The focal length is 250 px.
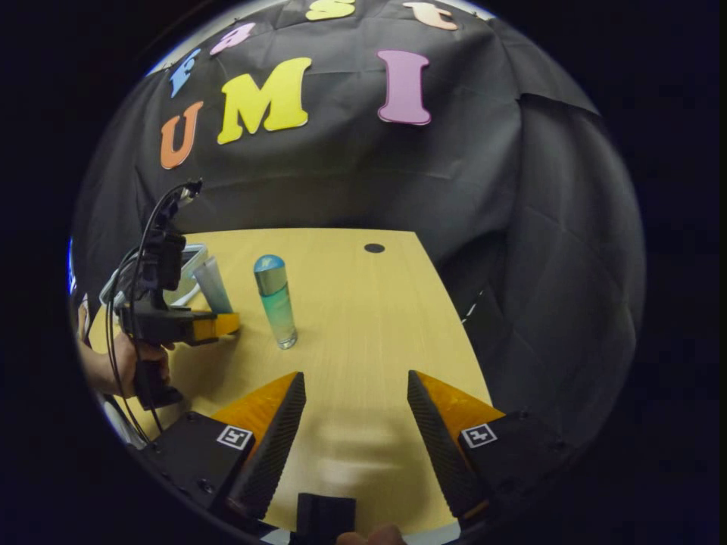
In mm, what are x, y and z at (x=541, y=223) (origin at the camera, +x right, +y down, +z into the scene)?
(556, -175, 576)

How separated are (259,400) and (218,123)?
912 millimetres

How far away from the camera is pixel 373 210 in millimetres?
698

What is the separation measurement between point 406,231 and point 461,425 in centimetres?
69.3

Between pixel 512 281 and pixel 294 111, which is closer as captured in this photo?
pixel 294 111

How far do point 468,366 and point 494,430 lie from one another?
237 mm

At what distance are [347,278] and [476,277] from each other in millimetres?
561

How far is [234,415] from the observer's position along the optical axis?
85mm

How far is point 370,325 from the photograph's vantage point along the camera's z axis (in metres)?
0.354

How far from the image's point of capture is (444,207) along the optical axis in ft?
2.233

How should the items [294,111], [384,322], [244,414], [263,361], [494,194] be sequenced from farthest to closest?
[494,194], [294,111], [384,322], [263,361], [244,414]

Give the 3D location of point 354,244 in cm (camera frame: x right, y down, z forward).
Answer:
(-2.4, -8.4, 62.0)

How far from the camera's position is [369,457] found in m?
0.168

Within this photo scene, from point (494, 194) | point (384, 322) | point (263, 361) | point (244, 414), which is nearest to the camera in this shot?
point (244, 414)

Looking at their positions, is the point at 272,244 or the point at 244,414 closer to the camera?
the point at 244,414

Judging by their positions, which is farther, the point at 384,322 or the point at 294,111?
the point at 294,111

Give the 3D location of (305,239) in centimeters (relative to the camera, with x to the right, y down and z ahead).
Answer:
(-16.2, -10.5, 65.1)

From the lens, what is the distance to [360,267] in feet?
1.676

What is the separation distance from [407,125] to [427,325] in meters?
0.604

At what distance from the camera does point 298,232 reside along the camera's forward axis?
705 millimetres

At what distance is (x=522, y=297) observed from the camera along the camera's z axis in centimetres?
67.6

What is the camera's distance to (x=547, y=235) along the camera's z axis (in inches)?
22.11

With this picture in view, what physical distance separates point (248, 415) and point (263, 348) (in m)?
0.231
